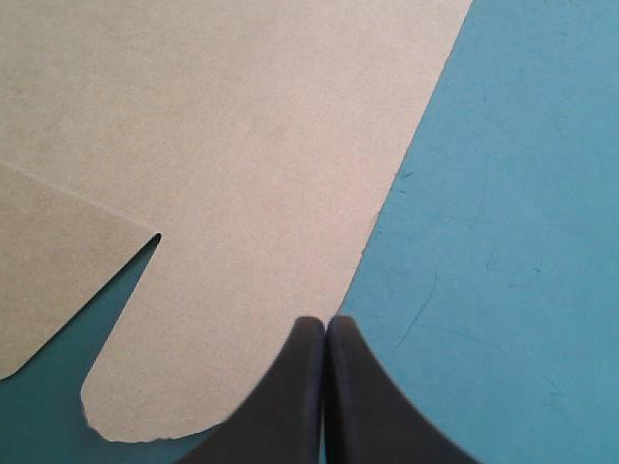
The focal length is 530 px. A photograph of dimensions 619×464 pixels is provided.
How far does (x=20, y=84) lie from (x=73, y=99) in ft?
0.096

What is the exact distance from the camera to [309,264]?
0.279 meters

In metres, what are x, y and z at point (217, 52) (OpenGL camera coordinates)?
(-0.054, 0.105, -0.307)

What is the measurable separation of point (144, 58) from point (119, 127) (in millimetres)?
45

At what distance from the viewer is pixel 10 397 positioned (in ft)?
0.827

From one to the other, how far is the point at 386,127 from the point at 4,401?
238 mm

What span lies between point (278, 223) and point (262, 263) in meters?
0.023

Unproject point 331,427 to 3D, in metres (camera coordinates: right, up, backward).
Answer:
(0.004, -0.035, -0.098)

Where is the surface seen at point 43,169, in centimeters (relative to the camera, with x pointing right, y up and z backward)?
(-13.9, 3.3, -28.0)

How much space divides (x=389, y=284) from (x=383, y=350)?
0.034 meters

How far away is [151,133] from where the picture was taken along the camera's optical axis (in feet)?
0.954

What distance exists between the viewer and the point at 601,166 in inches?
12.21

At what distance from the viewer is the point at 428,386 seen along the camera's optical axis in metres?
0.269

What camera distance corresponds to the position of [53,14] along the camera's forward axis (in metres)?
0.304

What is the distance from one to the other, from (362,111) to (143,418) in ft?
0.651

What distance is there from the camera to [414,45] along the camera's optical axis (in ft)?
1.053

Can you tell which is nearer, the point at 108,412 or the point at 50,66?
the point at 108,412

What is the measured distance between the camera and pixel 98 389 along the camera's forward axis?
25.5 cm

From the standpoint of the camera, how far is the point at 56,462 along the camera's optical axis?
0.247 meters
